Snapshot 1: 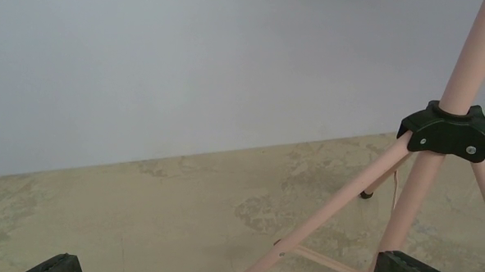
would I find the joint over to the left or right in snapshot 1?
right

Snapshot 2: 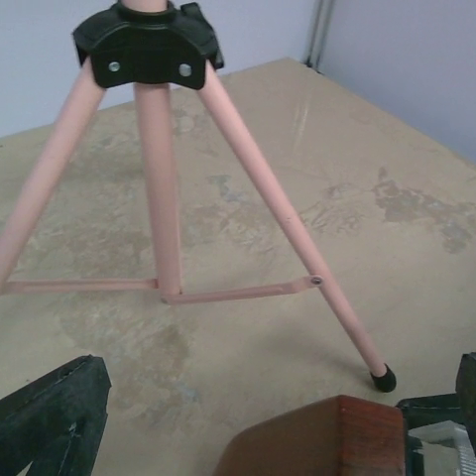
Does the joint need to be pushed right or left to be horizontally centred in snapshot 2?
right

